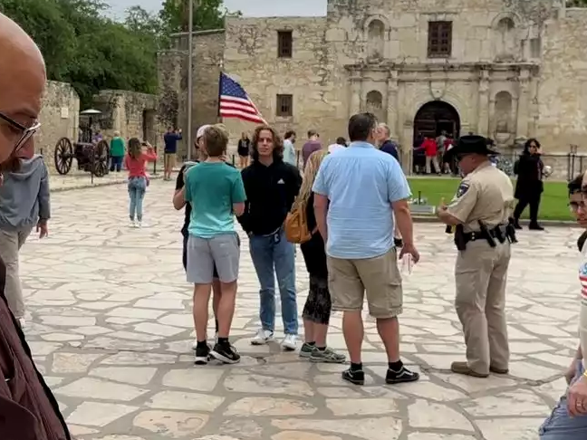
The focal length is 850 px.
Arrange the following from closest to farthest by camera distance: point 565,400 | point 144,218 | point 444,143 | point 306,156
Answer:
point 565,400
point 144,218
point 306,156
point 444,143

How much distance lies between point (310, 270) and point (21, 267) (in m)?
4.88

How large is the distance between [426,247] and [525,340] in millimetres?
5547

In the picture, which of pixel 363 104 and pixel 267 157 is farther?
pixel 363 104

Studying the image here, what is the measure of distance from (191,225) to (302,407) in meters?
1.67

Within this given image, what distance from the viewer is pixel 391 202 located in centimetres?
572

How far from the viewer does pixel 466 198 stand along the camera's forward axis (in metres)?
6.04

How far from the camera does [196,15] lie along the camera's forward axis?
59.2 meters

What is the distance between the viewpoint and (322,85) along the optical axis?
3431 cm

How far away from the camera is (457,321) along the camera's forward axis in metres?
7.94

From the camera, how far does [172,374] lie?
5.99 meters

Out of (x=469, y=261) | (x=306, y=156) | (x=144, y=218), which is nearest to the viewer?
(x=469, y=261)

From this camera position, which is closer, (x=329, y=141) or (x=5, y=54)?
(x=5, y=54)

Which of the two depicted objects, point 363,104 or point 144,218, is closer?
point 144,218

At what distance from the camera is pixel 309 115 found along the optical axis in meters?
34.6

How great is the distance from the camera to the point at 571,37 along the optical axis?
3290 cm

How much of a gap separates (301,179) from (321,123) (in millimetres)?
28099

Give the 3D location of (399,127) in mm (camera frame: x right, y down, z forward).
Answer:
(4160, -3684, 33870)

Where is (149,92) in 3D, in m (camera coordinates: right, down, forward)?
(-7.71, -6.79, 44.87)

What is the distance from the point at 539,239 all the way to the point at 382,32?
20961 millimetres

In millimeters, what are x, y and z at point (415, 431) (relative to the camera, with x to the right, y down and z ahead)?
(701, 1222, 5010)

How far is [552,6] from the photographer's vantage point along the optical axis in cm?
3279

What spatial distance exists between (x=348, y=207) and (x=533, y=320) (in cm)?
330
